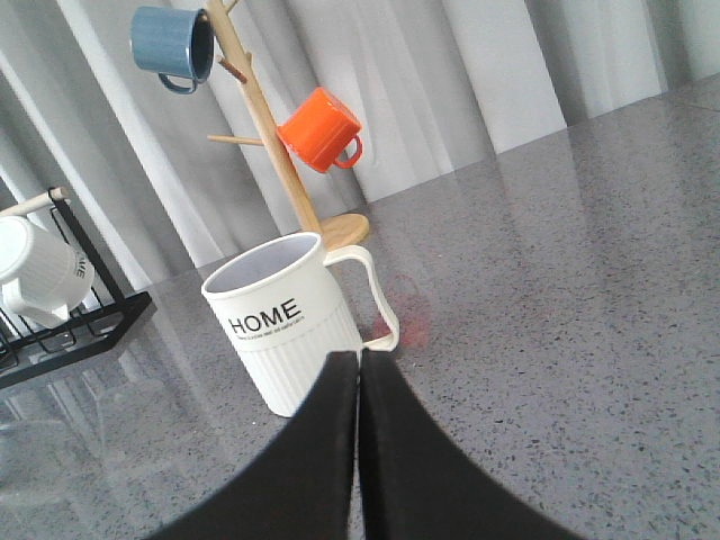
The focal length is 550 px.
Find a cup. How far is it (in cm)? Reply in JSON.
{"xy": [323, 126], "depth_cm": 59.1}
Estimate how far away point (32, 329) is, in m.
0.683
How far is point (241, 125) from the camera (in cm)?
72.2
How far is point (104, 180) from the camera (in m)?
0.769
